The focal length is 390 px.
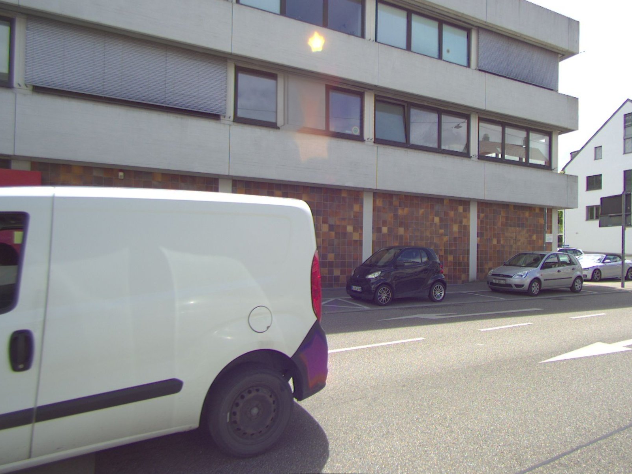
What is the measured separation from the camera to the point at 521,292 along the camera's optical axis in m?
12.6

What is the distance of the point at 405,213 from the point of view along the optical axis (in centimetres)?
1518

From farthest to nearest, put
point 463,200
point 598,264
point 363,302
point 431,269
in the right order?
1. point 598,264
2. point 463,200
3. point 431,269
4. point 363,302

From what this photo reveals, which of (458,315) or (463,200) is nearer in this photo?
(458,315)

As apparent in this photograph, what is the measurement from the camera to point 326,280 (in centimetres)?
301

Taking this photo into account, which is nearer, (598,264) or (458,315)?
(458,315)

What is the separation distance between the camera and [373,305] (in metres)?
9.84

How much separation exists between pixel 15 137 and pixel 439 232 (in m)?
14.0

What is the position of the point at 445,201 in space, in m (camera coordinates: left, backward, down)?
(-5.43, -16.04, -1.44)

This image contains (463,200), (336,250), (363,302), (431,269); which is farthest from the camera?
(463,200)

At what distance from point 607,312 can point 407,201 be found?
787cm

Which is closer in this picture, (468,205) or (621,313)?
(621,313)

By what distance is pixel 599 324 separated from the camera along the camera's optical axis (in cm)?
714

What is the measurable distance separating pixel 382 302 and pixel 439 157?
7.45m

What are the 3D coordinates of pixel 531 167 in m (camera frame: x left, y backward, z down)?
(-9.74, -17.18, -3.02)

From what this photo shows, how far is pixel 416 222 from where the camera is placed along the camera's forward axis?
1545cm

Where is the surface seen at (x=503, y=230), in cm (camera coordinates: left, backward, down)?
(-848, -1725, -30)

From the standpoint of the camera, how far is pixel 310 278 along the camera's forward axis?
294cm

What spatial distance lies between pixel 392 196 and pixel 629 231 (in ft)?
122

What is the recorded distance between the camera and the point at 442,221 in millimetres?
15935

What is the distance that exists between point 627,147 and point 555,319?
4220 centimetres

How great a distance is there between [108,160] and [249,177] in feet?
13.1

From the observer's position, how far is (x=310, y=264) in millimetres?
2969
